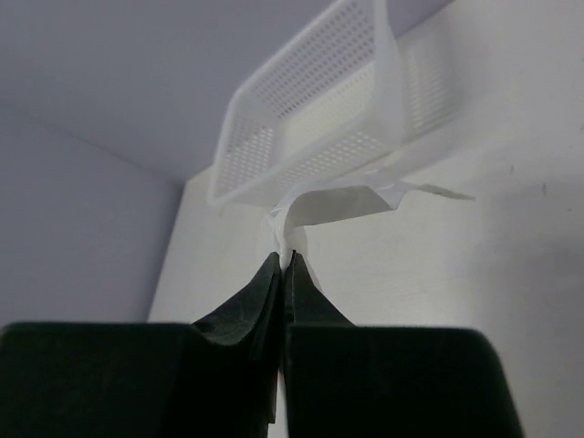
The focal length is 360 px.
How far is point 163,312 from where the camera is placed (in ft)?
2.580

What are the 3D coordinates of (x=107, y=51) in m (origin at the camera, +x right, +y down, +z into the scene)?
(-0.346, -0.299, 0.641)

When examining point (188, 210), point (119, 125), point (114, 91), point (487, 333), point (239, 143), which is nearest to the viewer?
point (487, 333)

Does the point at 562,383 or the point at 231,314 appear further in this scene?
the point at 562,383

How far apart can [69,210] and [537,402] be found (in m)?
0.933

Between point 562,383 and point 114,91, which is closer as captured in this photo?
point 562,383

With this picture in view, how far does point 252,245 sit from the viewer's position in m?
0.626

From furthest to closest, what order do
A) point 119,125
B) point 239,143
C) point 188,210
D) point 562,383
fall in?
point 188,210, point 119,125, point 239,143, point 562,383

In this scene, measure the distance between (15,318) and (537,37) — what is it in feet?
3.196

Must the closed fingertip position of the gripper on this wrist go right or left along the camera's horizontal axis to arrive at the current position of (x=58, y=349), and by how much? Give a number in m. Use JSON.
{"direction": "left", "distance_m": 0.017}

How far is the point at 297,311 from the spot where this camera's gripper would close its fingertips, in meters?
0.064

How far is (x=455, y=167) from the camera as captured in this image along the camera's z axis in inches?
15.19

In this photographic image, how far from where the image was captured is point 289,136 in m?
0.652

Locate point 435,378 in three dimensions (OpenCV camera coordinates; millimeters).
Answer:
(12, 14, 31)

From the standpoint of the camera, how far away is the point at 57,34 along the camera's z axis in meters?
0.616

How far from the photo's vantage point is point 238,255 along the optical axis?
25.36 inches

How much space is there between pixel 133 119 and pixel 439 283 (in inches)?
29.11

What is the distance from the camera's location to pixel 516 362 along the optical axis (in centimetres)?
27.9

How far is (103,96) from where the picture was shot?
2.447 feet

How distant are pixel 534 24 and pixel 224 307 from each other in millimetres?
461

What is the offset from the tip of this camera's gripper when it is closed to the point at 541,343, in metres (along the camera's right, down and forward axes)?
(0.190, 0.078, 0.122)

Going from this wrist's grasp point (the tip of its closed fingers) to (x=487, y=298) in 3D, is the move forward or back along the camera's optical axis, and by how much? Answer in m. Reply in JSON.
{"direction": "forward", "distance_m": 0.163}

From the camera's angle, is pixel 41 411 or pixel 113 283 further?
pixel 113 283

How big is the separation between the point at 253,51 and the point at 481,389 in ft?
2.162

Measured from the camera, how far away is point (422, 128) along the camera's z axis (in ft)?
1.451

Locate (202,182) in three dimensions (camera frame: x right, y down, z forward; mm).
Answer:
(-247, -87, 913)

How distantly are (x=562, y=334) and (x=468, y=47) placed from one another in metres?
0.342
